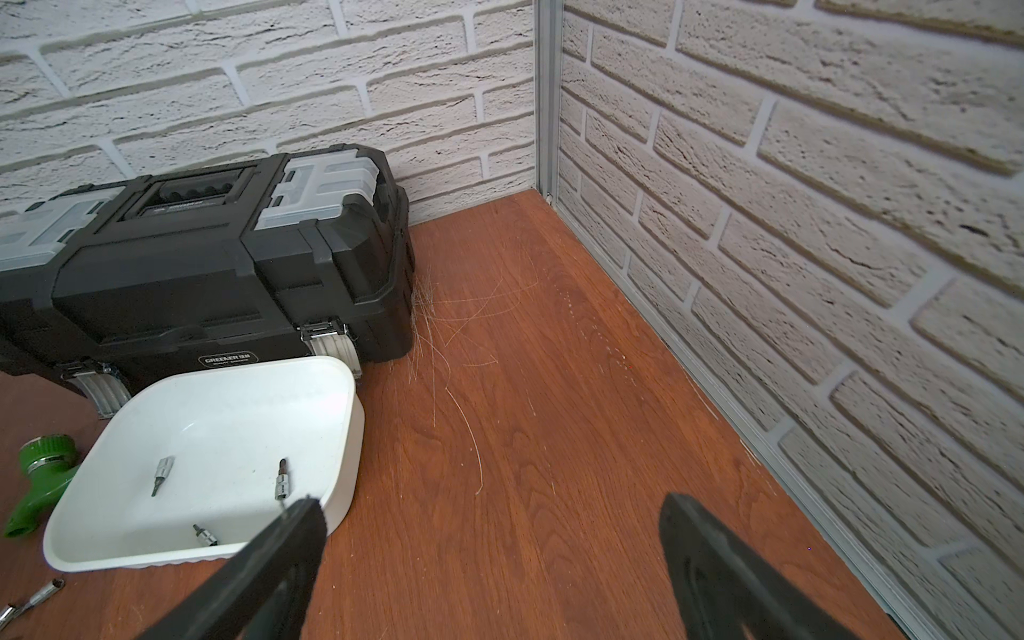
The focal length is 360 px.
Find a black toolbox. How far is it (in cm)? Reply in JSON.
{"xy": [254, 261], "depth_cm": 31.7}
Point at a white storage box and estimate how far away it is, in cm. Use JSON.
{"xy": [232, 418], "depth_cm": 39.9}
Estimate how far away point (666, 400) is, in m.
0.373
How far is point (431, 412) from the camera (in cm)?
39.2
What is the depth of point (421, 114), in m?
0.543
